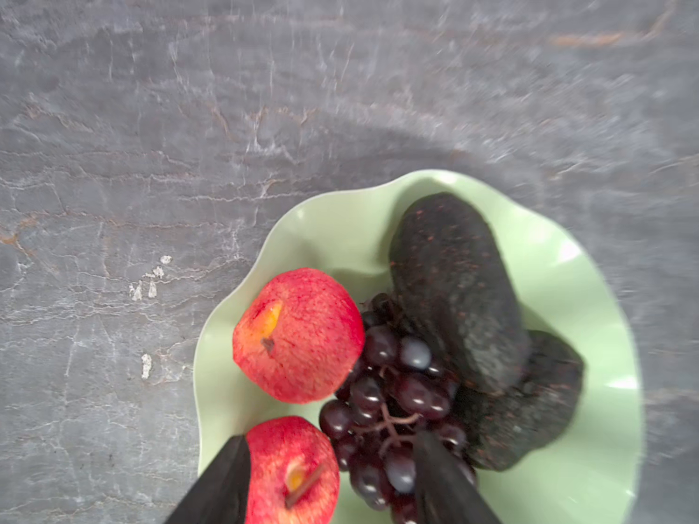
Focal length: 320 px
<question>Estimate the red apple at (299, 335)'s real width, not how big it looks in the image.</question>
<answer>4.9 cm</answer>
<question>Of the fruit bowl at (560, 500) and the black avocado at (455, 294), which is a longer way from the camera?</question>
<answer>The fruit bowl</answer>
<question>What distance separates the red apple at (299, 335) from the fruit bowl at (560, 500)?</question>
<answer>17.7 cm</answer>
